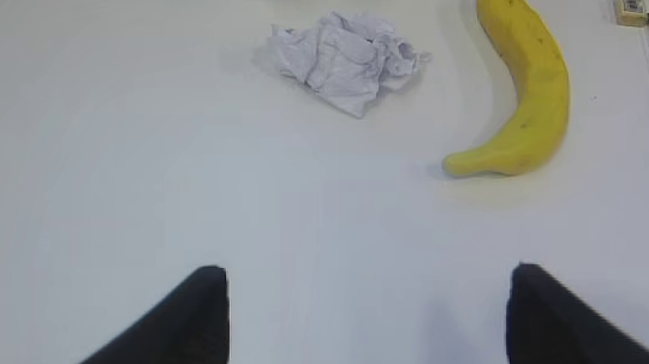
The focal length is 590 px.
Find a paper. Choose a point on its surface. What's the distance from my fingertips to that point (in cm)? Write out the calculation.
Where the fingertips would meet: pixel (369, 307), depth ≈ 12.0 cm
Paper: pixel (345, 58), depth ≈ 42.9 cm
Forward = object depth - fingertip depth = 42.9 - 12.0 = 30.9 cm
Right of the fingertips ≈ -1.1 cm
Down from the fingertips ≈ -10.0 cm
Straight-line distance = sqrt(forward^2 + right^2 + down^2) = sqrt(30.9^2 + (-1.1)^2 + (-10.0)^2) = 32.5 cm
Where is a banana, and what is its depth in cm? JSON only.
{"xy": [529, 138], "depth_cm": 38.7}
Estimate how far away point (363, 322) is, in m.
0.346
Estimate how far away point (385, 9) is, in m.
0.508
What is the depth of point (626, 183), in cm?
40.9
